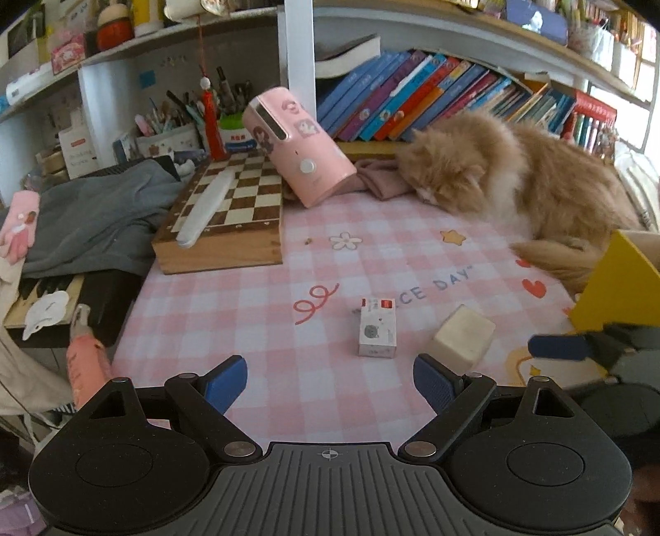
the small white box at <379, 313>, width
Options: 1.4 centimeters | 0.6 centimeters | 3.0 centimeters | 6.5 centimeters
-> 3.0 centimeters
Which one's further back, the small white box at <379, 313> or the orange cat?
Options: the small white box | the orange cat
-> the orange cat
